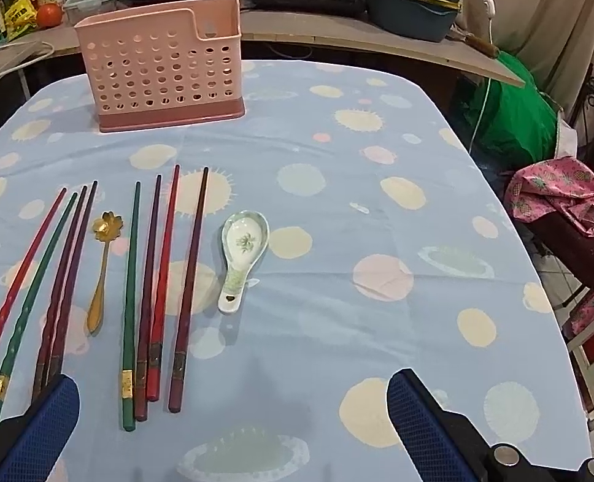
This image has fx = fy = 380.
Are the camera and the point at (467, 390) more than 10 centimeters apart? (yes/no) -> yes
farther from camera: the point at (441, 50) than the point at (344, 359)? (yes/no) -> yes
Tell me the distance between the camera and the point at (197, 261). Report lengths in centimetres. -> approx. 28.8 centimeters
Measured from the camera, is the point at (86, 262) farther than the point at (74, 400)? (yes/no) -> yes
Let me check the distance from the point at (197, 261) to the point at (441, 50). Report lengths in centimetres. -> approx. 74.8 centimeters
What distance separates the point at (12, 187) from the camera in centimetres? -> approx. 33.8 centimeters
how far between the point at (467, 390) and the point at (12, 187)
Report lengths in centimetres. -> approx. 48.0 centimeters
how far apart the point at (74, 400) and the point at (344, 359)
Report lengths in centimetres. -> approx. 18.1 centimeters
